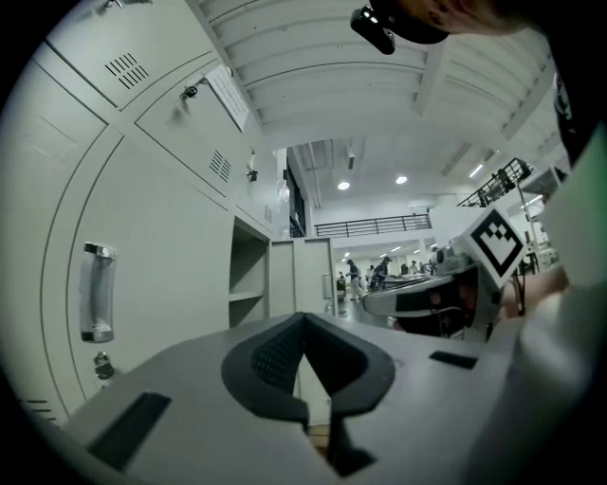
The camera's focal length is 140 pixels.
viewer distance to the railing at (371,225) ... 602.4 centimetres
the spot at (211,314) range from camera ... 24.6 centimetres
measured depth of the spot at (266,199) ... 58.5 centimetres
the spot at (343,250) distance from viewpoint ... 615.4 centimetres
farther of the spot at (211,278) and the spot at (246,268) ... the spot at (246,268)
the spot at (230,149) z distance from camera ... 34.8 centimetres
